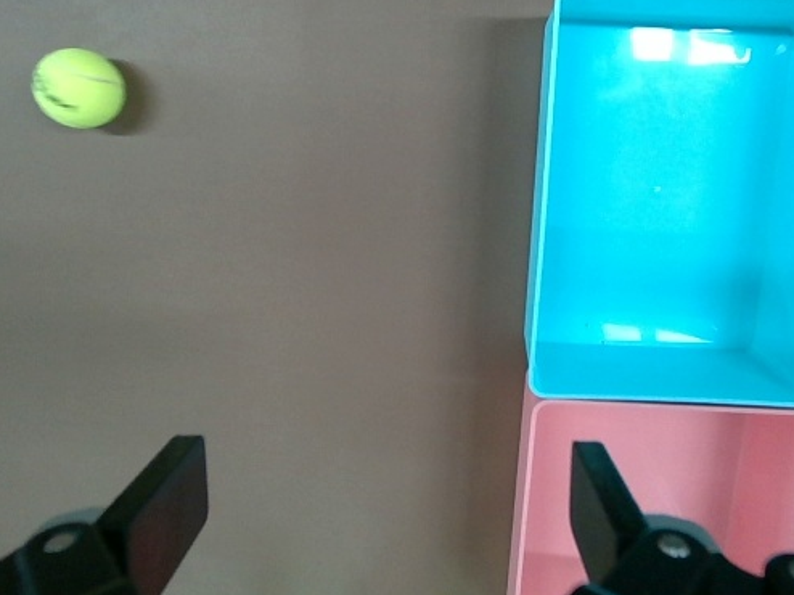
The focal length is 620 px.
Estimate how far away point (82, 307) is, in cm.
59.2
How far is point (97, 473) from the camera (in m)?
0.62
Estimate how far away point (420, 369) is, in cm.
59.8
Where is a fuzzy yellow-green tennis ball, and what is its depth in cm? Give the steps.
Position in the image: (74, 84)
Edges: (78, 49), (78, 127)
Size in pixels = 127 - 49 = 78 px
True size ≈ 6.5 cm
Depth = focal length * true size / size in pixels = 620 * 6.5 / 78 = 51.7 cm
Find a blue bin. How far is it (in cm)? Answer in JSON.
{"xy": [704, 124], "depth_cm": 55.8}
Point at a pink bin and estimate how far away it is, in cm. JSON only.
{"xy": [732, 470], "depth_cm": 61.1}
